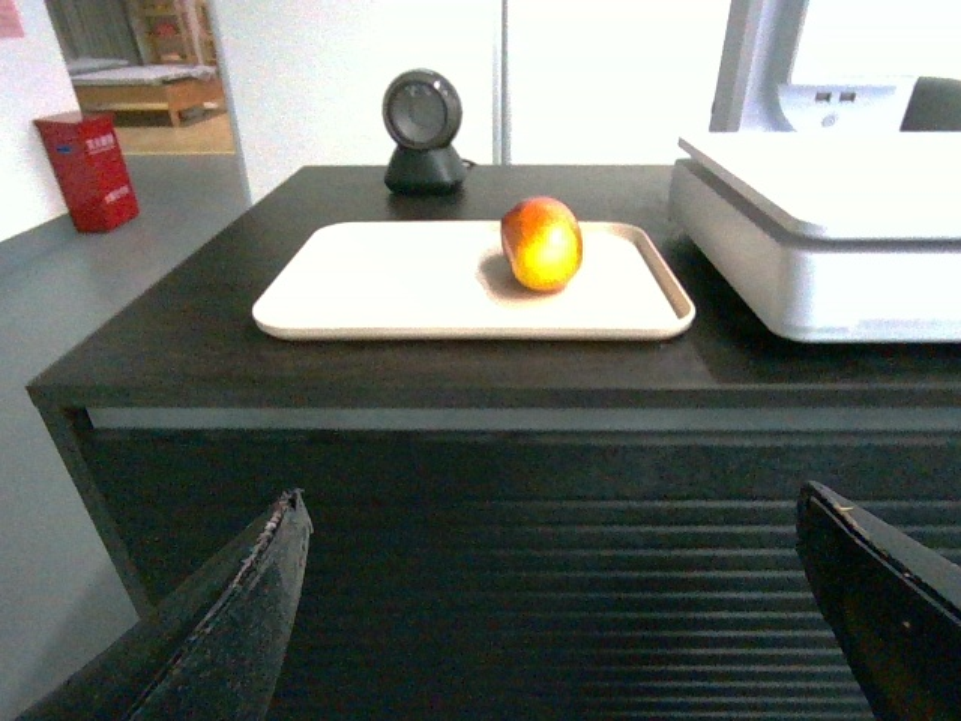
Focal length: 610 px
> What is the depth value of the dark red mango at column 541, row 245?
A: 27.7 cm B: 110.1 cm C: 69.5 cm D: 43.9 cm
D: 43.9 cm
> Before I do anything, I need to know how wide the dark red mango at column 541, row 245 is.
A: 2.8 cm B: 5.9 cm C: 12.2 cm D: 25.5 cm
B: 5.9 cm
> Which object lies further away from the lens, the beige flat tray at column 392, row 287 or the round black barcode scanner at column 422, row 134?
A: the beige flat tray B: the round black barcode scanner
B: the round black barcode scanner
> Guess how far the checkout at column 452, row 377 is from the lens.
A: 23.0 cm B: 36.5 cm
B: 36.5 cm
